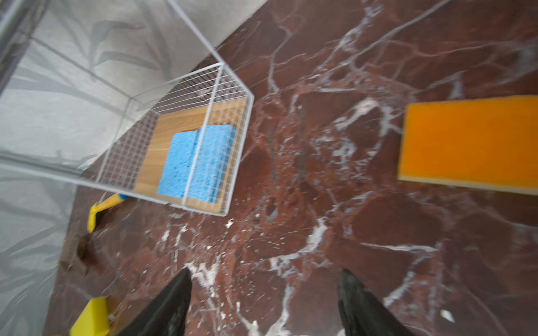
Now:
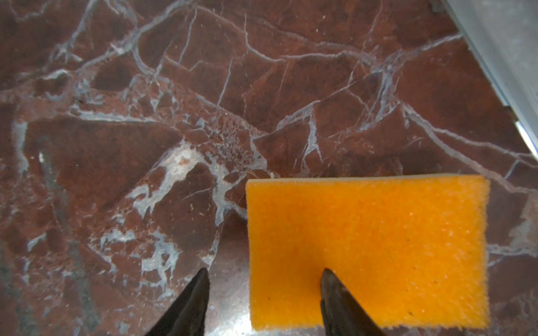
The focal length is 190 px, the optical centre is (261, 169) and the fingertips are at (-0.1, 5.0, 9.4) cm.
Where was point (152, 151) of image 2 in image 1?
[350, 102]
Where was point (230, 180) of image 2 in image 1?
[393, 114]
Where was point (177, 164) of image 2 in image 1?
[363, 107]
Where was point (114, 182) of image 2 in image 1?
[328, 116]
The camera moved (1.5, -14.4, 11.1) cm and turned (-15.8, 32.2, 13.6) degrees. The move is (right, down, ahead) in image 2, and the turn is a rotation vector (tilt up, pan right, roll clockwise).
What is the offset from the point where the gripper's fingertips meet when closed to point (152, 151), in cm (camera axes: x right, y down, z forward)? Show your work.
In image 1: (350, 102)
Lens distortion: small
Corrected for the turn = (350, 102) rotated by (15.8, -32.2, -13.6) degrees = (216, 34)
Disparity in y = 34 - 151 = -117 px
Pixels from centre = 34 - 169 = -135 px
Depth = (focal length × move down - pixels from centre × move ahead) / disparity = (190 × (-14.4) - (-135) × 11.1) / (-117) = (-2736 - (-1498.5)) / (-117) = -1237.5 / (-117) = 10.6 cm
Right of the camera = (x - centre x) × depth / focal length = (152 - 261) × 10.6 / 190 = -6.1 cm
Down from the camera = (y - centre y) × depth / focal length = (151 - 169) × 10.6 / 190 = -1.0 cm
Offset = (right, down, depth) - fingertips = (-6.1, -1.0, 10.6) - (-0.1, 5.0, 9.4) = (-6.0, -6.0, 1.2) cm
Between the fingers? no
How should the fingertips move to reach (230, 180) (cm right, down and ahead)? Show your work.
In image 1: (393, 114)
Lens distortion: small
Corrected for the turn = (393, 114) rotated by (15.8, -32.2, -13.6) degrees = (257, 49)
Disparity in y = 49 - 180 = -131 px
Pixels from centre = 49 - 169 = -120 px
Depth = (focal length × move down - pixels from centre × move ahead) / disparity = (190 × (-14.4) - (-120) × 11.1) / (-131) = (-2736 - (-1332)) / (-131) = -1404 / (-131) = 10.7 cm
Right of the camera = (x - centre x) × depth / focal length = (230 - 261) × 10.7 / 190 = -1.7 cm
Down from the camera = (y - centre y) × depth / focal length = (180 - 169) × 10.7 / 190 = 0.6 cm
Offset = (right, down, depth) - fingertips = (-1.7, 0.6, 10.7) - (-0.1, 5.0, 9.4) = (-1.6, -4.4, 1.3) cm
Between the fingers? no
